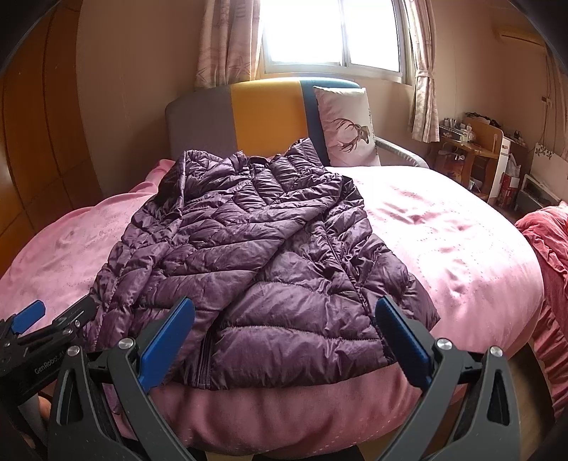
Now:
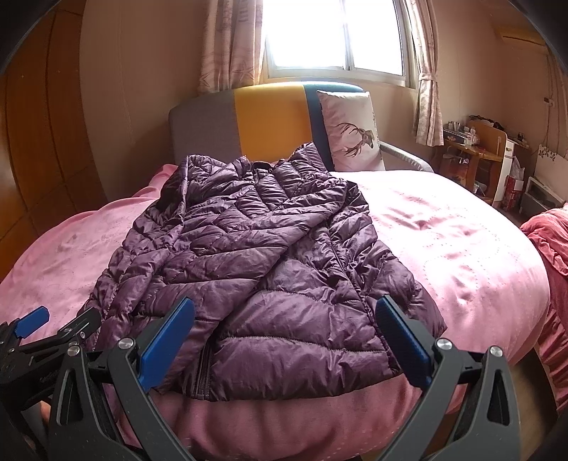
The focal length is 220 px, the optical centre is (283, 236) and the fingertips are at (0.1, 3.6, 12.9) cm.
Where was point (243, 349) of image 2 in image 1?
[243, 338]
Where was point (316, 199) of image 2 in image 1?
[312, 194]
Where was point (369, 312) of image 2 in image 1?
[364, 303]
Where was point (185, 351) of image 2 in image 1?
[186, 341]
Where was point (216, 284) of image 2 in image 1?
[216, 275]
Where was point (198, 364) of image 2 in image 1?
[200, 353]
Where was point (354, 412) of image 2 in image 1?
[351, 400]
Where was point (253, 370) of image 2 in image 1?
[253, 358]
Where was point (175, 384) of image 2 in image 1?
[177, 374]
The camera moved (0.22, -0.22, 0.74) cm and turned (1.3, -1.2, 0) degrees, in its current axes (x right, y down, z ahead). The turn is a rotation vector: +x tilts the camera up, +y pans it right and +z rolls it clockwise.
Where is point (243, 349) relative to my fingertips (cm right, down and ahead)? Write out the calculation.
Same point in image 1: (243, 338)
Lens distortion: too large to triangulate
Depth by eye ≈ 15.6 cm
Right of the camera ≈ -3.2 cm
Down from the camera ≈ 9.0 cm
Offset = (right, down, depth) − fingertips = (-3.2, 9.0, 15.6) − (0.1, 3.6, 12.9) = (-3.3, 5.4, 2.7) cm
Would closing now pinch that exact spot? no
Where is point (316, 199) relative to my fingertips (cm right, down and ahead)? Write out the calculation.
Same point in image 1: (312, 194)
Lens distortion: small
With the camera's turn undone = (312, 194) rotated by (-1.3, 1.2, 0) degrees = (317, 199)
Parallax in x = 317 − 316 = 1 px, too small to triangulate
Depth by eye ≈ 36.8 cm
Right of the camera ≈ 5.7 cm
Down from the camera ≈ -6.3 cm
Offset = (right, down, depth) − fingertips = (5.7, -6.3, 36.8) − (0.1, 3.6, 12.9) = (5.6, -9.9, 23.9) cm
Would closing now pinch that exact spot? no
